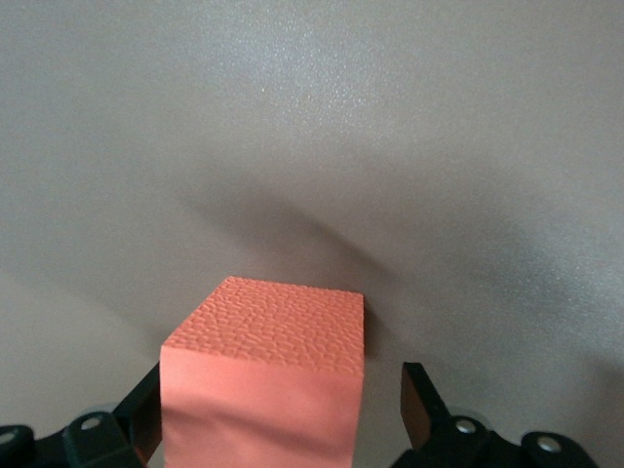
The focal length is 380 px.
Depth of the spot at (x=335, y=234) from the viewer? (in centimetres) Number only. 16.0
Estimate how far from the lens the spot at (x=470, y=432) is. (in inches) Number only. 4.0
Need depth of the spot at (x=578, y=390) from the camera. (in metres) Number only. 0.164
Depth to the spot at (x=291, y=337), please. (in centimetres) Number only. 12.7
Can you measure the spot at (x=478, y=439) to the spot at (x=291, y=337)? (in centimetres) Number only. 6.1
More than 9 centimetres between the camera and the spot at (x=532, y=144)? Yes
